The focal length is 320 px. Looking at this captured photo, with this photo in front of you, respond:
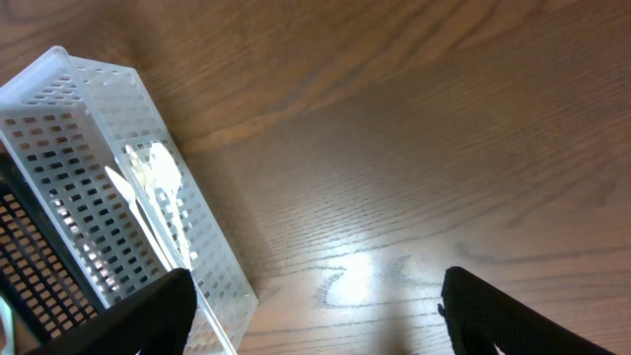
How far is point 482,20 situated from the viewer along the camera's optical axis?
272 mm

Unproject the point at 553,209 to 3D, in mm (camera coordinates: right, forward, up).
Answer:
(227, 298, -31)

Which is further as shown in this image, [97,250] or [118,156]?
[97,250]

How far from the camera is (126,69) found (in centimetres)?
34.3

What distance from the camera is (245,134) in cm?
34.9

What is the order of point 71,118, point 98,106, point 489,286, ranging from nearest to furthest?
point 489,286 < point 98,106 < point 71,118

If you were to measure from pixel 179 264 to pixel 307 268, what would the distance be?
141mm

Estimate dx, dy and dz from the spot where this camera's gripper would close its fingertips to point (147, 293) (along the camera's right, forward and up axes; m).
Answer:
(-0.038, -0.022, 0.008)

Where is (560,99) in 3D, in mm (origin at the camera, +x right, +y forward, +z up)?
(215, 274, 67)

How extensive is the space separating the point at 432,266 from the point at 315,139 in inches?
7.23

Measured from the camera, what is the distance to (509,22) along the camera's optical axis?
269 mm

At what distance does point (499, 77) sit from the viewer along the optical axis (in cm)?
28.1

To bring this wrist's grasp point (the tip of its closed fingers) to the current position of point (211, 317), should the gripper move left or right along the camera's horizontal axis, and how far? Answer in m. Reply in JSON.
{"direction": "left", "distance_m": 0.098}

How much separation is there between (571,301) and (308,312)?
27.7cm

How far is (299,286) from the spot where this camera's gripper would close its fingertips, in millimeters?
305

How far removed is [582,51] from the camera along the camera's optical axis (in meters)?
0.262

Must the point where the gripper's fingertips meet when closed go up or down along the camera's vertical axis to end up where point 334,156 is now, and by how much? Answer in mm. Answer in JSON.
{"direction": "up", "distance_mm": 55}

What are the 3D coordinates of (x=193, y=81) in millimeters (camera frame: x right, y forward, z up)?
(-129, 346, 103)

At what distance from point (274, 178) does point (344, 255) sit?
11.6 centimetres

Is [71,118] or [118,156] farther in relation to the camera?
[71,118]

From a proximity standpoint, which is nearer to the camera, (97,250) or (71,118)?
(97,250)

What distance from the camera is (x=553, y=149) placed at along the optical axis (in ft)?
0.936

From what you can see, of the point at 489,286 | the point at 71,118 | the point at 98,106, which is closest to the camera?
the point at 489,286

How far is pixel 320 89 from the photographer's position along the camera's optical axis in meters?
0.318

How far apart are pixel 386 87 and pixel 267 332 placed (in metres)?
0.333

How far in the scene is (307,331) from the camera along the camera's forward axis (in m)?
0.398

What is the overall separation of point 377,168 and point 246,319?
0.228m
